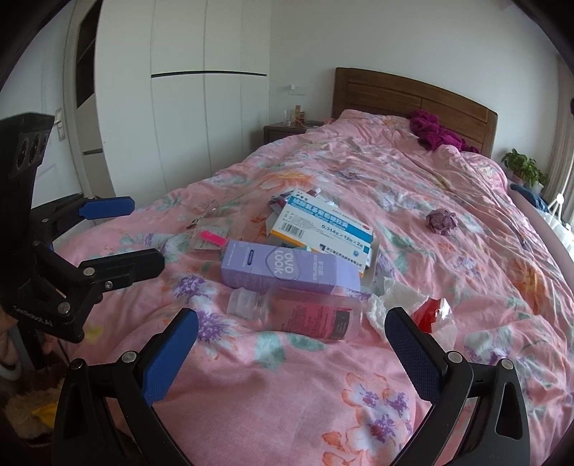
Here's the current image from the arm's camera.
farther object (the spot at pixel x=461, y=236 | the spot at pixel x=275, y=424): spot at pixel x=461, y=236
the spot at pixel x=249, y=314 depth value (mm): 191
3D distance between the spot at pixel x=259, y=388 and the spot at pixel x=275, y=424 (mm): 28
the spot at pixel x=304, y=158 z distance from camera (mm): 723
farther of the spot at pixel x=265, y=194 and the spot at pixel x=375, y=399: spot at pixel x=265, y=194
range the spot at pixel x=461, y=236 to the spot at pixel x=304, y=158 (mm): 553
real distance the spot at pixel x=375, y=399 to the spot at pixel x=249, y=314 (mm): 130
